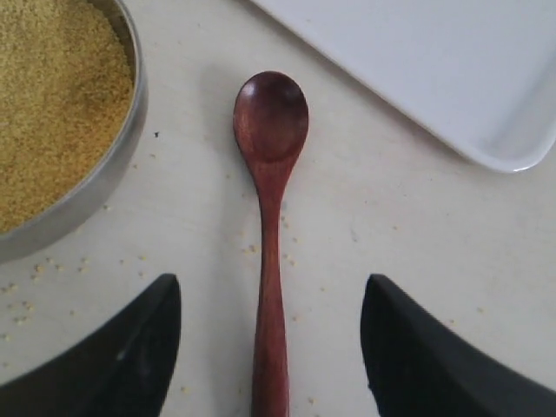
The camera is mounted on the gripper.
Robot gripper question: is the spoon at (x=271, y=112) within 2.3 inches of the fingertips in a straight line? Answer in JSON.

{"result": false}

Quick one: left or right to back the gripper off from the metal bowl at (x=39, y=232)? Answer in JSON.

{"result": "right"}

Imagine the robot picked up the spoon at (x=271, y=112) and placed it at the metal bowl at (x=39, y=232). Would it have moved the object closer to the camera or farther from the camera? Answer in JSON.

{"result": "closer"}

